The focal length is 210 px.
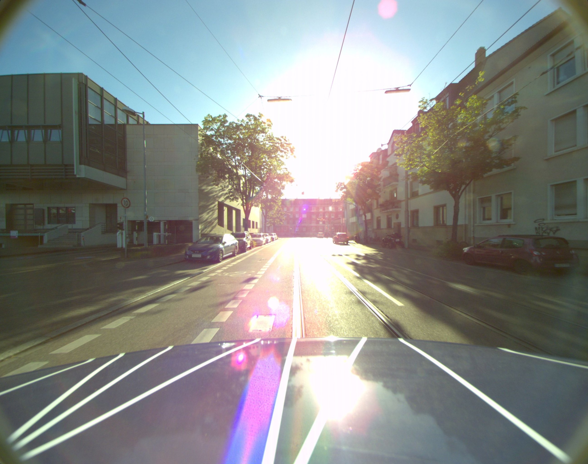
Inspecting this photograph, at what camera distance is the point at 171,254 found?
42.7ft

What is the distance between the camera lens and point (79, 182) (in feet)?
64.1

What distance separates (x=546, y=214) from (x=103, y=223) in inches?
1323

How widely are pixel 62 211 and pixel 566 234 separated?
38166mm

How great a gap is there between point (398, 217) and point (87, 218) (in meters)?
32.5

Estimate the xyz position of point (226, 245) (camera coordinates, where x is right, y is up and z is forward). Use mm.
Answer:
(-3970, -626, 11922)

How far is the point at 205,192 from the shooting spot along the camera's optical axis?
20.9m

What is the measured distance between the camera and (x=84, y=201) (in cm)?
1955

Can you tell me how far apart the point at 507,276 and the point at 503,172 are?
7.47 meters

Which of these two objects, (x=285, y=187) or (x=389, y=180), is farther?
(x=285, y=187)

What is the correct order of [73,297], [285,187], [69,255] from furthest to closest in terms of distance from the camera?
[285,187] → [69,255] → [73,297]

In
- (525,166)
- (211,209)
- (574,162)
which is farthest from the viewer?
(211,209)

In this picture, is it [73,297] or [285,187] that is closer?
[73,297]

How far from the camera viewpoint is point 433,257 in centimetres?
1287

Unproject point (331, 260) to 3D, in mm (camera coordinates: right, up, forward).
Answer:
(2056, -1493, 11725)

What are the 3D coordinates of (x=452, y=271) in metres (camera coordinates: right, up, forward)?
(6.64, -1.59, 8.73)

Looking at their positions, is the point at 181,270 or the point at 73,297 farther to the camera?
the point at 181,270

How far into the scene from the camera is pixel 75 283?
649 cm

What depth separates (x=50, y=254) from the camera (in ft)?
43.9

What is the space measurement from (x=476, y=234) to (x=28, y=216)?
3864 centimetres

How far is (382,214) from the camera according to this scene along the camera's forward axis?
2881 centimetres

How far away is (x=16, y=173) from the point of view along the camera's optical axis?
622 inches

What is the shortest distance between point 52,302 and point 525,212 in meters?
19.1
